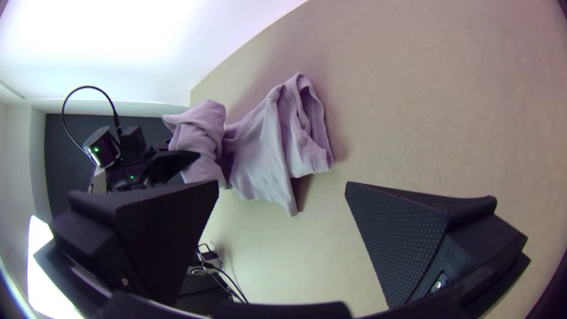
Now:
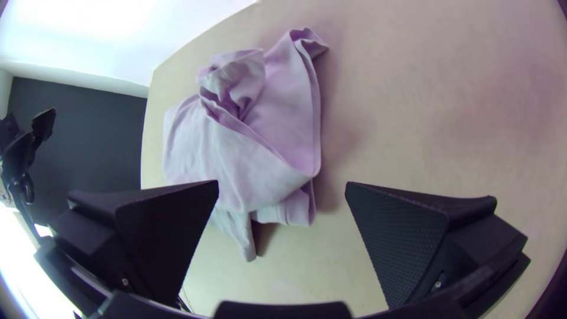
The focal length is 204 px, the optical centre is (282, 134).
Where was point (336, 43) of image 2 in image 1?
[329, 47]
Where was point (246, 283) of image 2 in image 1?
[291, 240]
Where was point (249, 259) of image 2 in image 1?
[292, 213]
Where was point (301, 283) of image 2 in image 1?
[331, 223]
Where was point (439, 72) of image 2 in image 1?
[394, 51]
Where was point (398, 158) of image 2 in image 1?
[377, 112]
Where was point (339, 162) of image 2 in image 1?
[342, 123]
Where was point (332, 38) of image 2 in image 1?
[326, 45]
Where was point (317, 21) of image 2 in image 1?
[315, 34]
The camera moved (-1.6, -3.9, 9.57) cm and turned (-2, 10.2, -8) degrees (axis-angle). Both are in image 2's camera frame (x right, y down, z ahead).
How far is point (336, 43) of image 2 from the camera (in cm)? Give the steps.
Match in image 1: (329, 47)
Lens distortion: too large to triangulate
Estimated depth ≈ 18.0 cm
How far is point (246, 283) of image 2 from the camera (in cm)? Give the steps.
Match in image 1: (291, 240)
Lens distortion: too large to triangulate
Estimated depth ≈ 22.7 cm
